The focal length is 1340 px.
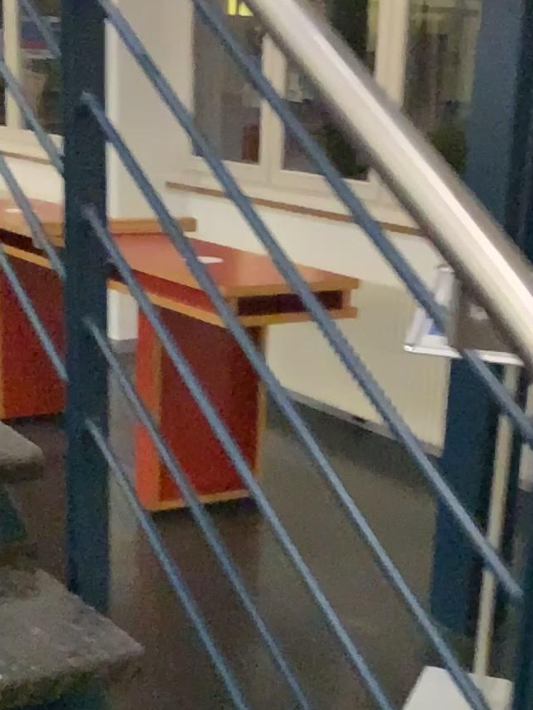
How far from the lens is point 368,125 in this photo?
1.05 m

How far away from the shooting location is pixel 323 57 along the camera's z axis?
1.09 m

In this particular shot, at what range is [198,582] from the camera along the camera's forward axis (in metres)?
3.99

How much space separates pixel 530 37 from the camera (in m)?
3.40
